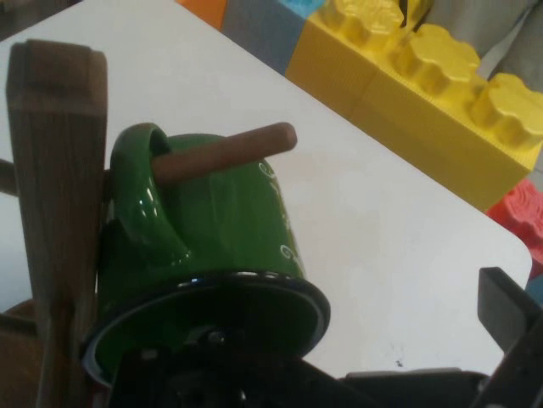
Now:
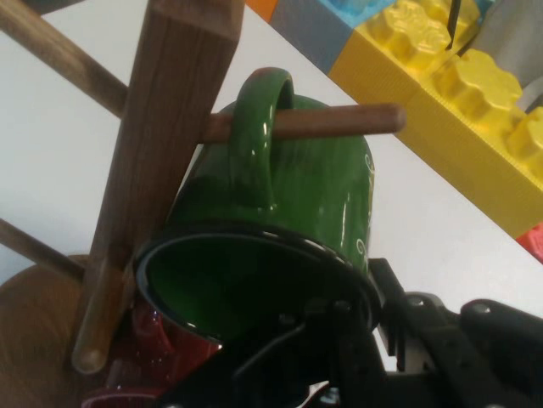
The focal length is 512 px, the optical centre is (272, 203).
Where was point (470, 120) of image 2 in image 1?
[431, 95]
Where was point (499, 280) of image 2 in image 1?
[471, 255]
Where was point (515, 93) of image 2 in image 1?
[473, 62]
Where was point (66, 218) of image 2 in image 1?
hidden
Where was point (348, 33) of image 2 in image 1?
[301, 24]
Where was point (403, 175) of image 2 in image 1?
[367, 164]
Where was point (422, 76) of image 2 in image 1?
[379, 57]
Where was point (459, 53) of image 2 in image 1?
[414, 30]
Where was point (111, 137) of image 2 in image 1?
hidden
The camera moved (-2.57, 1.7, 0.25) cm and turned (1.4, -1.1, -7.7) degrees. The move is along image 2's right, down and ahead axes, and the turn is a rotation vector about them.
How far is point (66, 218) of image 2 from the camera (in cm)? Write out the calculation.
Match in image 1: hidden, so can't triangulate
Depth by eye ≈ 41.6 cm
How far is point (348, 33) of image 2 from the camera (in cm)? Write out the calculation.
Match in image 1: (301, 24)
Lens distortion: small
Corrected for the turn = (301, 24) rotated by (-1.4, 1.1, 7.7) degrees = (333, 44)
Parallax in x = 333 - 348 = -15 px
Pixels from centre = 333 - 272 = 61 px
Depth = (focal length · move right - pixels from centre · move ahead) / parallax = (512 · (-2.57) - 61 · 0.25) / (-15) = (-1315.84 - 15.25) / (-15) = -1331.09 / (-15) = 88.7 cm
